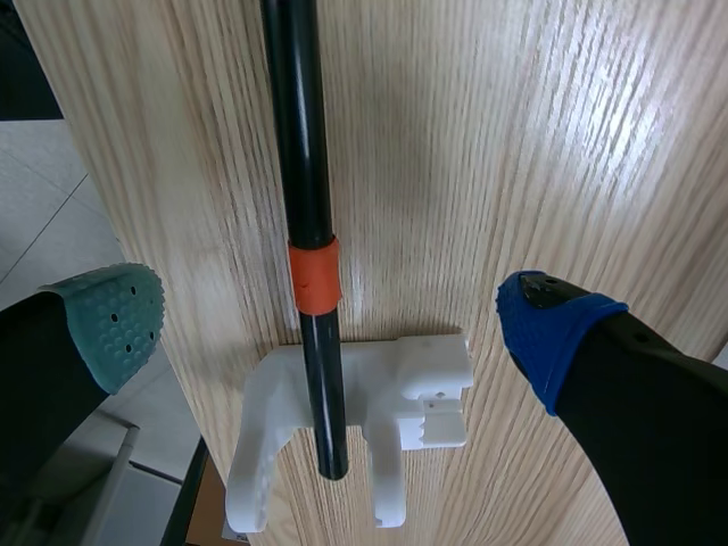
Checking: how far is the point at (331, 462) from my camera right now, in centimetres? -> That's 15.8 centimetres.
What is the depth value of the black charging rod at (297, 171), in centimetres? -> I'd estimate 10.1 centimetres.
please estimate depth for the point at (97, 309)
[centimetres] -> 9.2 centimetres or so.
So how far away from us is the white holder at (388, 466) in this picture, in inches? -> About 5.5 inches from the camera.
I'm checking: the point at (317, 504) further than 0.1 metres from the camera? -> yes
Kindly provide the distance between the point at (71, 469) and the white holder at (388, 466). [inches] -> Just about 78.2 inches.
